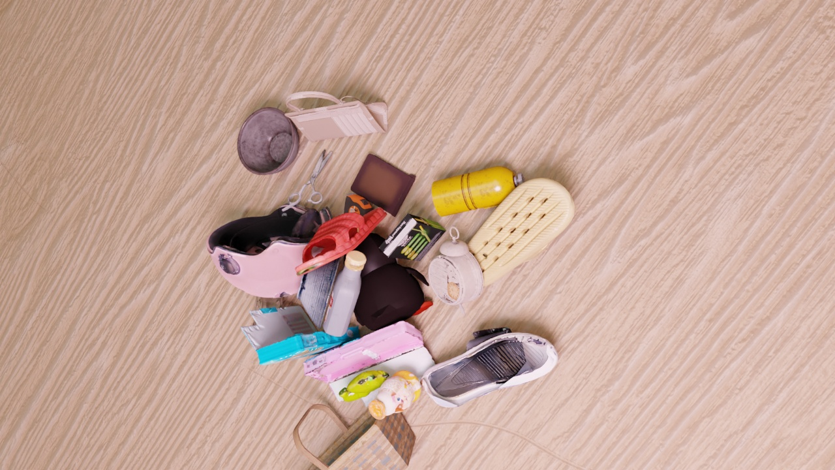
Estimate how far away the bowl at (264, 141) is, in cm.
129.0
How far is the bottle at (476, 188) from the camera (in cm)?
110.3
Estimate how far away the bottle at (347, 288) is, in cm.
106.5
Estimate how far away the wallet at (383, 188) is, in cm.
121.2
